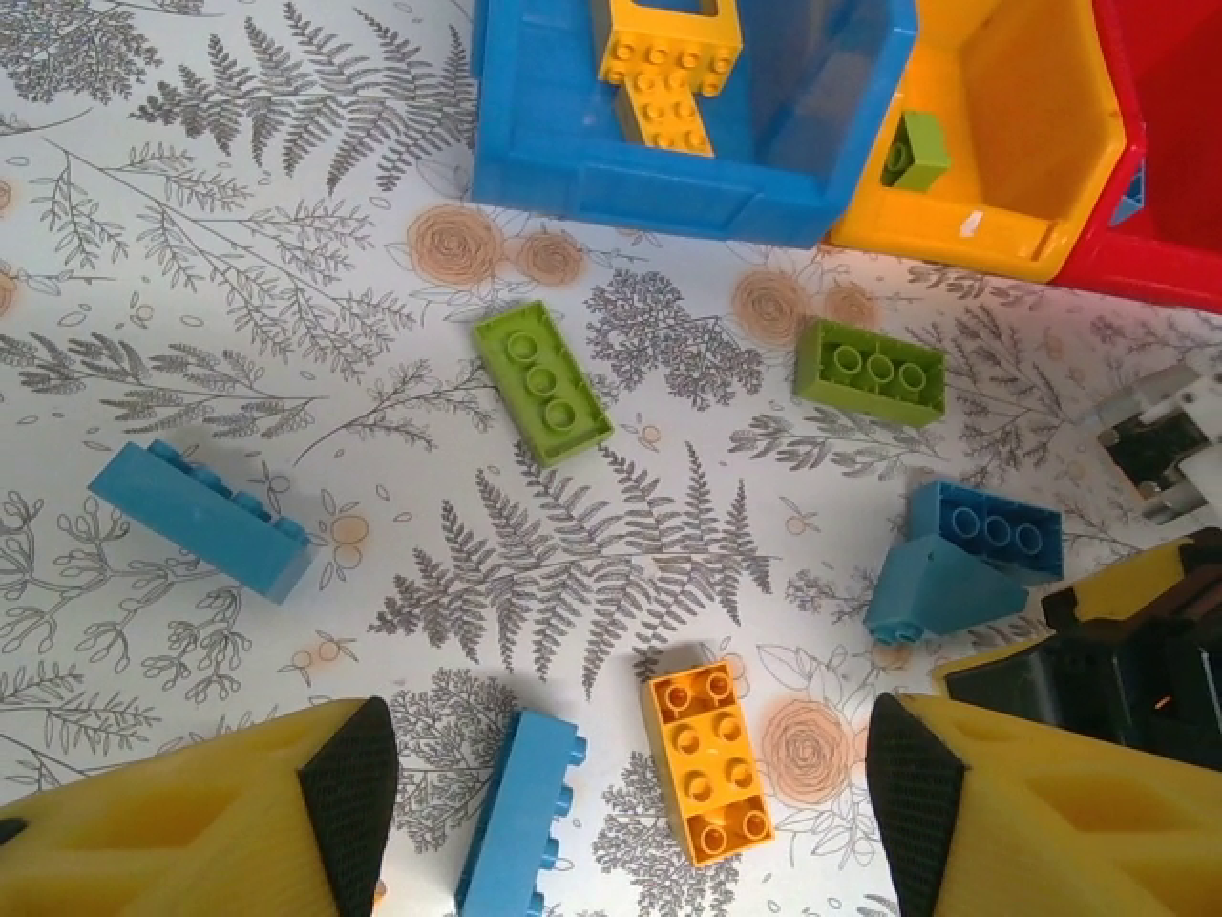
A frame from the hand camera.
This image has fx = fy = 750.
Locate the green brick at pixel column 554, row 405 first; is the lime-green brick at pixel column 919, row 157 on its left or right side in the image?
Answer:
right
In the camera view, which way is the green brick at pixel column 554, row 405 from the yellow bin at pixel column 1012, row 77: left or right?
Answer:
left
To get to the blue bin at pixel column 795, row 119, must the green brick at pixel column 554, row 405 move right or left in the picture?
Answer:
right
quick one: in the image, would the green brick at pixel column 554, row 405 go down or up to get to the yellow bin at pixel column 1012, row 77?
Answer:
up
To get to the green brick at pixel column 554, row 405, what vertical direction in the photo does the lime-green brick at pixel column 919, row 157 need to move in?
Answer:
down
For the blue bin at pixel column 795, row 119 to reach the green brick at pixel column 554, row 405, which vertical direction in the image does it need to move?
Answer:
down
